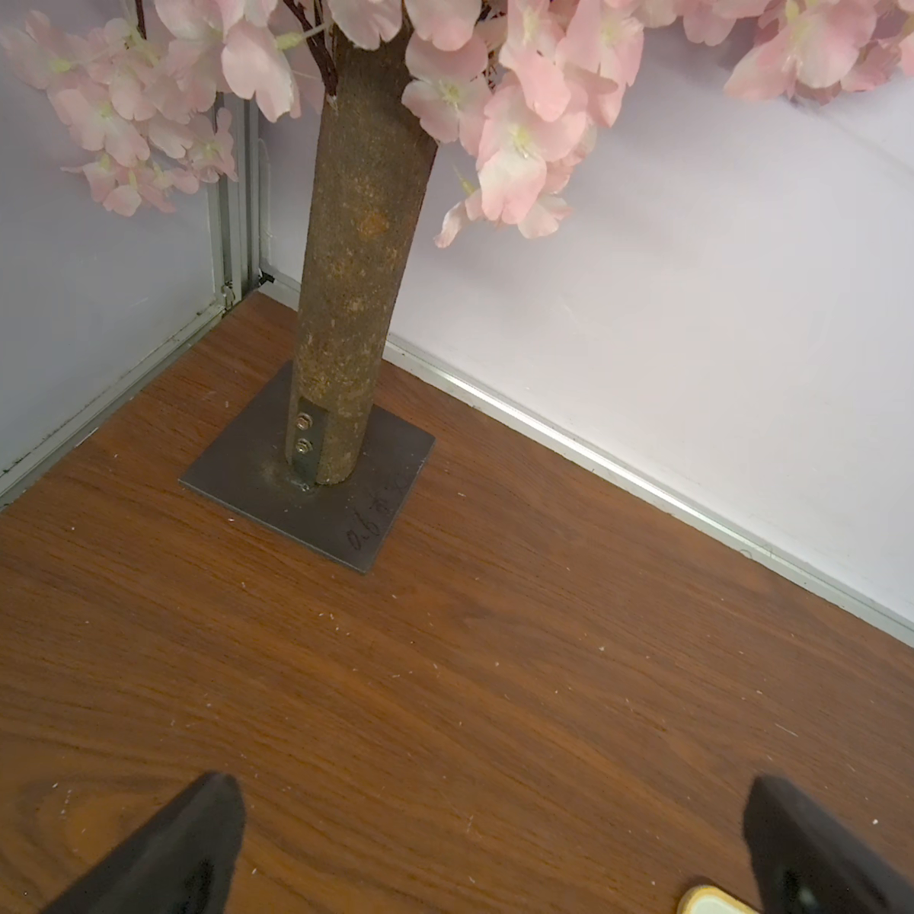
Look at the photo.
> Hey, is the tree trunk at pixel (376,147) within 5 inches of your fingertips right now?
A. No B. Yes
A
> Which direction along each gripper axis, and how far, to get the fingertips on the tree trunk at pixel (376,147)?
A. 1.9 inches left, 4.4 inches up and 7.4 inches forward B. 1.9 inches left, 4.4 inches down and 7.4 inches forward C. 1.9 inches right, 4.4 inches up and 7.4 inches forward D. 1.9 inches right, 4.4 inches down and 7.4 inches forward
A
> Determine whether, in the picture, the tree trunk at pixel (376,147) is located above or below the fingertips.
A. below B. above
B
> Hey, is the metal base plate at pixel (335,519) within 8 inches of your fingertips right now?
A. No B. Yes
A
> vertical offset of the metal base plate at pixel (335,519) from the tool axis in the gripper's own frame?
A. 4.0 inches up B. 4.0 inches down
B
